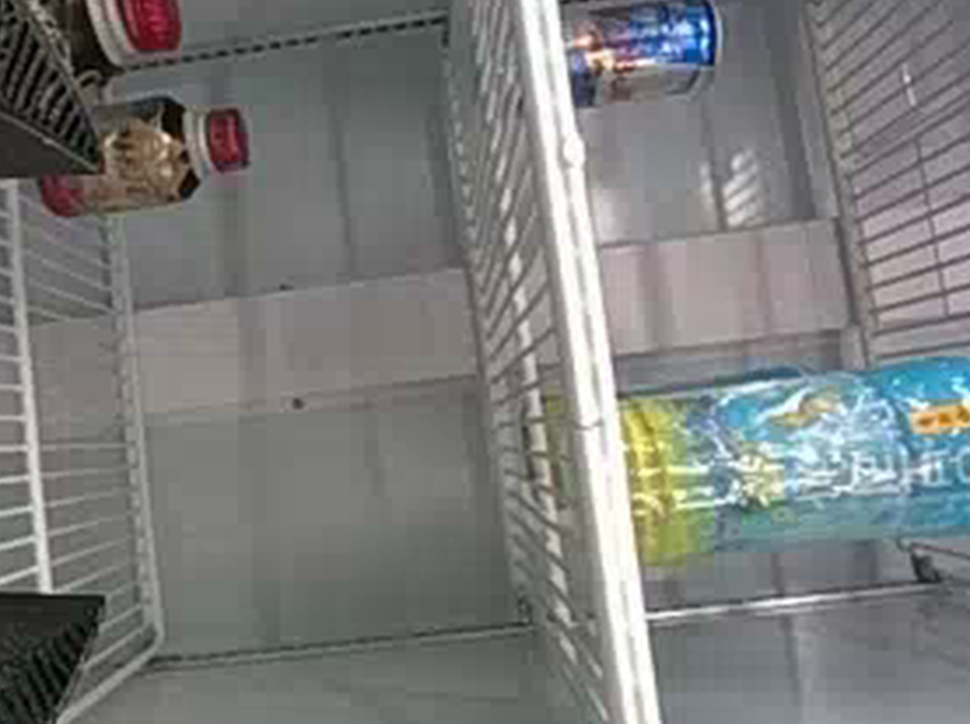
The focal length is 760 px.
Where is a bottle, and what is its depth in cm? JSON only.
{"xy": [169, 145], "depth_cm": 45.0}
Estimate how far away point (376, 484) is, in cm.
60.6
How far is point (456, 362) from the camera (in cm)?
58.3
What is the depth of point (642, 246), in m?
0.575
